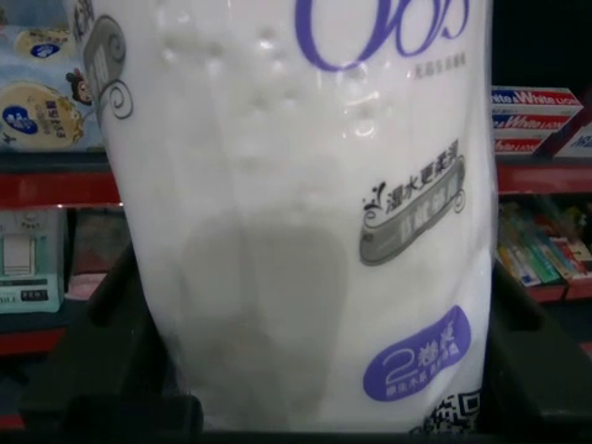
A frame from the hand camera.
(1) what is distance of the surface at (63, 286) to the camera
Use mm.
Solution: 718 mm
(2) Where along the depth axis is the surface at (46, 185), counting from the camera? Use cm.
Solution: 40.2 cm
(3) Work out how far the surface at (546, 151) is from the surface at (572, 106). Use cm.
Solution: 8.2 cm
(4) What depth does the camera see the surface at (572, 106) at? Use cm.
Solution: 49.4 cm
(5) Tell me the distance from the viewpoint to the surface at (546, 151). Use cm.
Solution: 56.4 cm
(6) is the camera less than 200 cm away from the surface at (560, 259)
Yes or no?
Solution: yes
